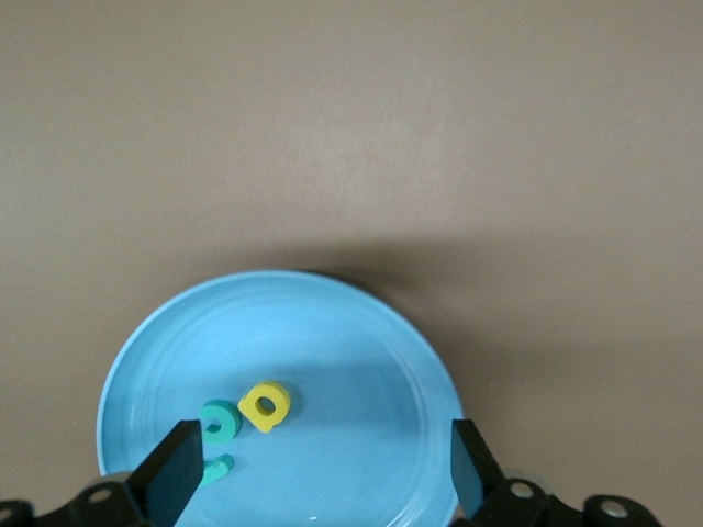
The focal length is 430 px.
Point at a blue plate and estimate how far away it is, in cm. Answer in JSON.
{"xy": [357, 456], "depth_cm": 24.4}
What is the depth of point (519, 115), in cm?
22.0
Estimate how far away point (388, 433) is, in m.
0.240
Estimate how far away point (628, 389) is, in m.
0.240
